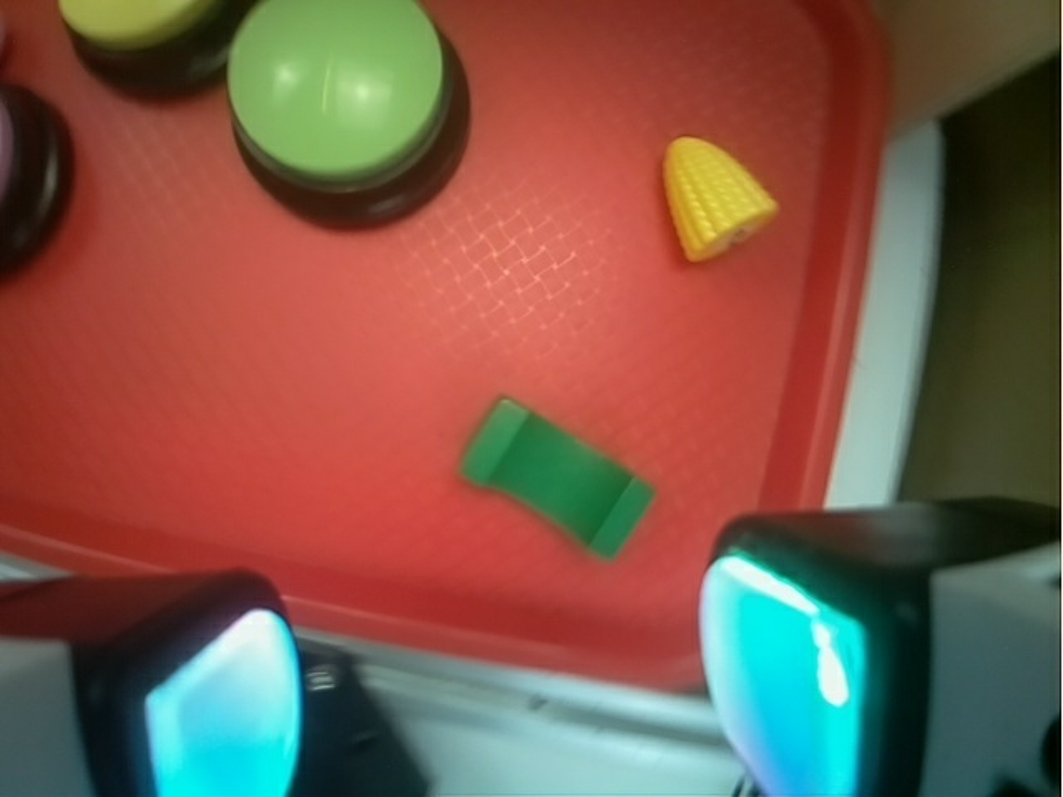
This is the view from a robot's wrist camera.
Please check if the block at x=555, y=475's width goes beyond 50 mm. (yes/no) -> No
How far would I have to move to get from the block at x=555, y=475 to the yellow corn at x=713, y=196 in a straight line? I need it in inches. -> 4.4 in
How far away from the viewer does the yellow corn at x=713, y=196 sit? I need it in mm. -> 185 mm
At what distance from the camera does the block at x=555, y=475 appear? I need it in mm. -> 197 mm
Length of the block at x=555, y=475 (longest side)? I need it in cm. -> 6.4 cm
